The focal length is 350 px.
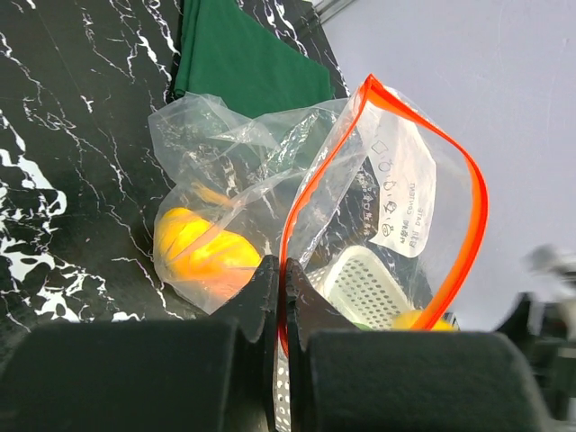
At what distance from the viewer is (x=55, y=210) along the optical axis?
0.908 feet

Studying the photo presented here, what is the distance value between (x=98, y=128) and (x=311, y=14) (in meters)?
0.507

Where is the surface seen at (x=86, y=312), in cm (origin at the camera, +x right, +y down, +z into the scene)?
(-16.1, 7.5, 27.7)

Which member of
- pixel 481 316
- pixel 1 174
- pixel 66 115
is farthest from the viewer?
pixel 481 316

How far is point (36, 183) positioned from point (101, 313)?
115mm

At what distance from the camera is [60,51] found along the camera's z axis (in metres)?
0.307

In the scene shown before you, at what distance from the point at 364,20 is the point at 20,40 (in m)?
0.591

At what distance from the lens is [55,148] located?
28.7 cm

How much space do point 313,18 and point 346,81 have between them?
134 mm

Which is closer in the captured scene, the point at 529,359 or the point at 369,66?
the point at 529,359

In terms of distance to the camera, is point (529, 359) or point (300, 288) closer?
point (300, 288)

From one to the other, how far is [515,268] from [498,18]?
18.31 inches

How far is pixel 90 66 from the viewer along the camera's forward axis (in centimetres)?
32.4

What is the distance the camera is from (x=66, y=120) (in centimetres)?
29.8

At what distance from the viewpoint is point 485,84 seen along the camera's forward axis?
613 millimetres

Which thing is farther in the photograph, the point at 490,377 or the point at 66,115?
the point at 66,115

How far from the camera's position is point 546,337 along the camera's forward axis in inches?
11.81

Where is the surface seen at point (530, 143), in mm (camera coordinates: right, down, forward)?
(424, -133, 610)

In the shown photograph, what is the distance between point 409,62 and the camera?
0.666m

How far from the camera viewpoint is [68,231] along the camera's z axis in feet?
0.920

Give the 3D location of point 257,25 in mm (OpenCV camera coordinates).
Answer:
(-45, -276, 497)

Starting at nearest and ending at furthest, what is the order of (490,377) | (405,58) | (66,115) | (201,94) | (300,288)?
(490,377) < (300,288) < (66,115) < (201,94) < (405,58)

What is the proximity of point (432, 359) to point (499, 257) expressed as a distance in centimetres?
80.1
